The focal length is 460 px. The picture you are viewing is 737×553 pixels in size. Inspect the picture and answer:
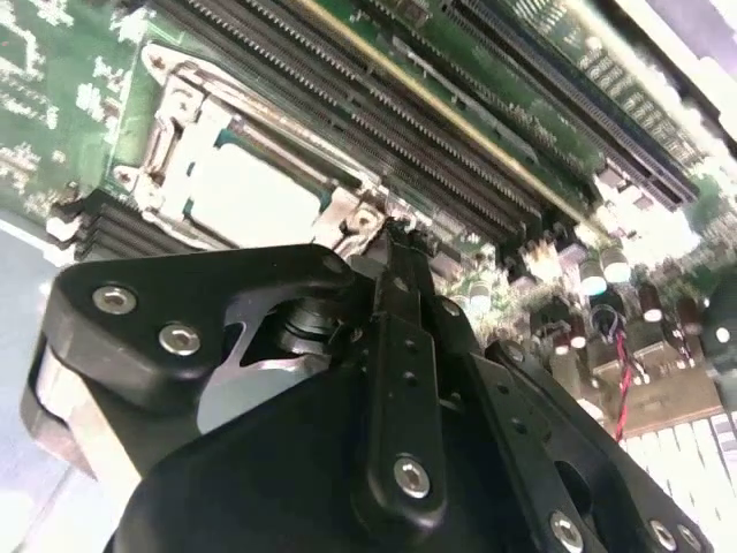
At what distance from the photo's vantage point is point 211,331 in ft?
0.246

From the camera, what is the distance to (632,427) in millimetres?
175

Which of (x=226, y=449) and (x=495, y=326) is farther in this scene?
(x=495, y=326)

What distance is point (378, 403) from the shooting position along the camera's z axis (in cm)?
7.2

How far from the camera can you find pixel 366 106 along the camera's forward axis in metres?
0.135

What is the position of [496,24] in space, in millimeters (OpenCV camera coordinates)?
(30, -58, 105)

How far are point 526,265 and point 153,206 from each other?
0.464ft

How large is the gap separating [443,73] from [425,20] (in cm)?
1.5

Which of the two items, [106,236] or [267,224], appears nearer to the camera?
[267,224]

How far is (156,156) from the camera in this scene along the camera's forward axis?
6.28 inches

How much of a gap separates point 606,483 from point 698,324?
0.349 feet

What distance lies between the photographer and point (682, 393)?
0.543 feet

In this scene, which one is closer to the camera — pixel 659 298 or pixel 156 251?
pixel 659 298

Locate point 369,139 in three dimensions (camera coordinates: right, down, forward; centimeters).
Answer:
(0.1, -4.2, 14.3)

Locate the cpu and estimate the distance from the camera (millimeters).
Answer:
(248, 190), 160 millimeters

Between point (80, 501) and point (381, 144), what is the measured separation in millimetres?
172

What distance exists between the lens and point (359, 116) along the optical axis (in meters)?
0.138

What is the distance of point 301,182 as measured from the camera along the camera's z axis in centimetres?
15.4
